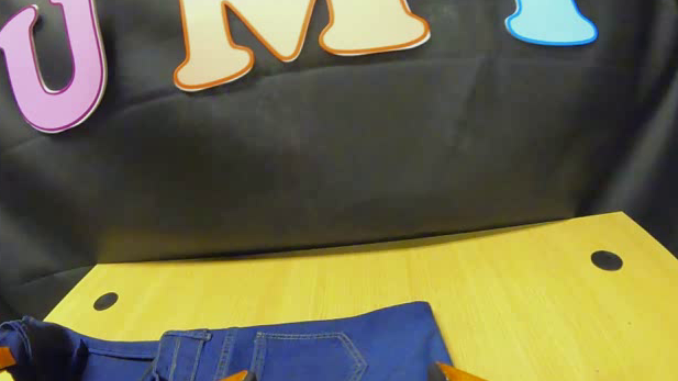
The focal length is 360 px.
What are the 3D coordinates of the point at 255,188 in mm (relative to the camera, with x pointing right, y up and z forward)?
(-120, 5, 501)

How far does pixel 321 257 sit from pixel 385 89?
0.325 meters

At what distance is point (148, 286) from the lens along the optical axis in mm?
558

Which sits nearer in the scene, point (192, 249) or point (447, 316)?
point (447, 316)

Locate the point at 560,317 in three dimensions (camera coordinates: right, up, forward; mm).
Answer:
(301, -185, 378)

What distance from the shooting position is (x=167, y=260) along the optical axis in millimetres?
623

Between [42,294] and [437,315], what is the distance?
2.794 ft

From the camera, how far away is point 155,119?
1.476 ft

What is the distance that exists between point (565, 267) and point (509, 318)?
0.162 m

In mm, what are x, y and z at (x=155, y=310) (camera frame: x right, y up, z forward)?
(-306, -218, 498)

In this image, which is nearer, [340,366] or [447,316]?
[340,366]

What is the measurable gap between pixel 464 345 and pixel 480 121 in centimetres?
33.8

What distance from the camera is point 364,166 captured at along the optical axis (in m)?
0.488

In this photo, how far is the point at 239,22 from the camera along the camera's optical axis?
0.405 metres

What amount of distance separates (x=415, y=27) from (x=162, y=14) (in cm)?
34.5

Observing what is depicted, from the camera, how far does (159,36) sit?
403mm

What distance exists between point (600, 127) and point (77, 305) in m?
1.016

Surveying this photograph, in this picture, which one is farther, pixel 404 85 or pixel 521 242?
pixel 521 242

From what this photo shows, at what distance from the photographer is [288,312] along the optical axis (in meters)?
0.474

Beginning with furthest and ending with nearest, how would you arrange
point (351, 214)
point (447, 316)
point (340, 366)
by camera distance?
point (351, 214)
point (447, 316)
point (340, 366)

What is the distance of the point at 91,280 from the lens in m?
0.588

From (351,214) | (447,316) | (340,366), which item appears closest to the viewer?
(340,366)

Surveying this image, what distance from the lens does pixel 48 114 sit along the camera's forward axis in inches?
16.87
